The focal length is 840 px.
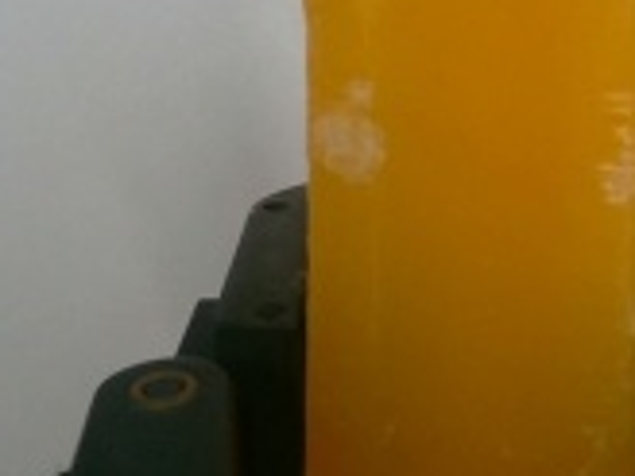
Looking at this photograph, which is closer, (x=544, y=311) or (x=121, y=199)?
(x=544, y=311)

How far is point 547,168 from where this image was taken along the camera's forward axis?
0.07m

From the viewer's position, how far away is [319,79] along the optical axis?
7.5 cm

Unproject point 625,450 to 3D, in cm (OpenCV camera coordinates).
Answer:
(2.7, 1.9, 7.4)

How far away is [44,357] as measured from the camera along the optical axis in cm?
21.6

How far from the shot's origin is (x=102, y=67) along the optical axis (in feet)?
0.74

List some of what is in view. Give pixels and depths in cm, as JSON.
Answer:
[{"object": "bar", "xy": [489, 164], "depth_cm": 7.2}]

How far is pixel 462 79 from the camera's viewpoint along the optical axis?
0.233ft

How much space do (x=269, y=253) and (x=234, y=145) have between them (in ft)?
0.43

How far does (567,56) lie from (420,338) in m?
0.03

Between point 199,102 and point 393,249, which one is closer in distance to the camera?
point 393,249

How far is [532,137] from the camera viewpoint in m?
0.07

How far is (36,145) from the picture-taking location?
0.22m

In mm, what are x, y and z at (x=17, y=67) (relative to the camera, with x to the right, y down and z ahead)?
(-78, -45, 225)

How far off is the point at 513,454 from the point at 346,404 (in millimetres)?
15

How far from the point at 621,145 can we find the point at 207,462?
0.04m

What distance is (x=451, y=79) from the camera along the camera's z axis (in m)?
0.07
